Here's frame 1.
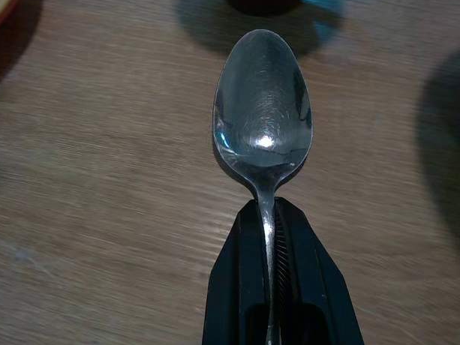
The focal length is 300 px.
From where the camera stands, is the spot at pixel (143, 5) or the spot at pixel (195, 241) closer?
The spot at pixel (195, 241)

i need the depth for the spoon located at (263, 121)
11.7 centimeters

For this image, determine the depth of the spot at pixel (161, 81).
16.7 centimeters

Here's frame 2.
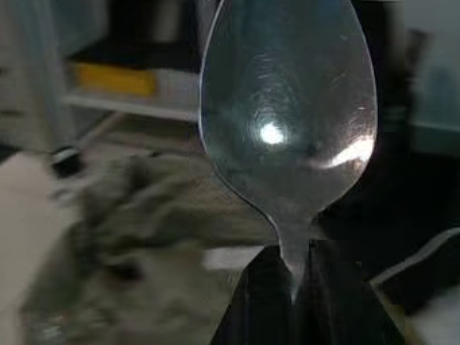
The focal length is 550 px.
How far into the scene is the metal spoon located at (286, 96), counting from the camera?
12.4 centimeters

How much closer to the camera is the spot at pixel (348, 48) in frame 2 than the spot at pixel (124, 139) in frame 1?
2.6 centimeters

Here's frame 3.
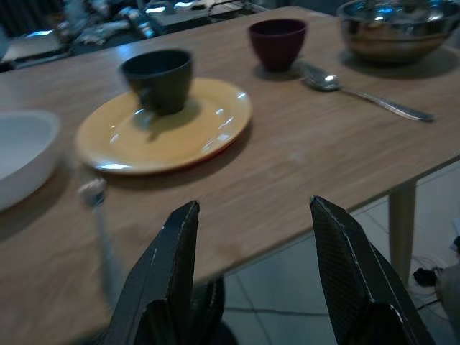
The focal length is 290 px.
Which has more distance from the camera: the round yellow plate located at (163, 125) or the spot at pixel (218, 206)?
The round yellow plate located at (163, 125)

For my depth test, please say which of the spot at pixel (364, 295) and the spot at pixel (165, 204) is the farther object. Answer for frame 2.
The spot at pixel (165, 204)

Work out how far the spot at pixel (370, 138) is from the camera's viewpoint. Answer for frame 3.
30.0 centimeters

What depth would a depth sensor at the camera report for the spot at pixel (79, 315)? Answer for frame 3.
18.8 centimeters

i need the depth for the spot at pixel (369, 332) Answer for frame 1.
12.1 centimeters

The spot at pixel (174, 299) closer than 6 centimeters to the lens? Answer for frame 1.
Nope

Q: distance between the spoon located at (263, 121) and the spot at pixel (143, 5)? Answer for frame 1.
12.7 centimeters

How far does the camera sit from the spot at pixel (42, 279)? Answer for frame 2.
66.3 centimeters

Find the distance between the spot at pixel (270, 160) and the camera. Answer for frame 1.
11.2 centimeters

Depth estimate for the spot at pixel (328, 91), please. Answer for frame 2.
12.5 centimeters

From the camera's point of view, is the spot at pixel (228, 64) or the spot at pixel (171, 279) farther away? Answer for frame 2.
The spot at pixel (171, 279)

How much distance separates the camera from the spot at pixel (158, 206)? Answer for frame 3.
25.7 centimeters

